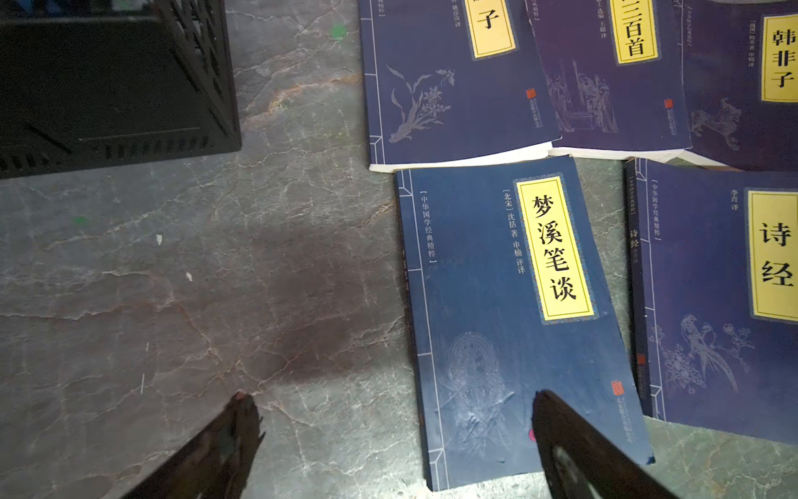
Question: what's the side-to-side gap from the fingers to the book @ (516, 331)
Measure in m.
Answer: 0.08 metres to the right

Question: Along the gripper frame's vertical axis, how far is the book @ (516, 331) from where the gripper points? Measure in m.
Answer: 0.04 metres down

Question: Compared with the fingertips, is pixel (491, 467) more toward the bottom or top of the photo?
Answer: bottom

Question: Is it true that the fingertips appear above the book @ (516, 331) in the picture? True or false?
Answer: false

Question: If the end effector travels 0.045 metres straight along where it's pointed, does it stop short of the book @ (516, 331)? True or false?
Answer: true

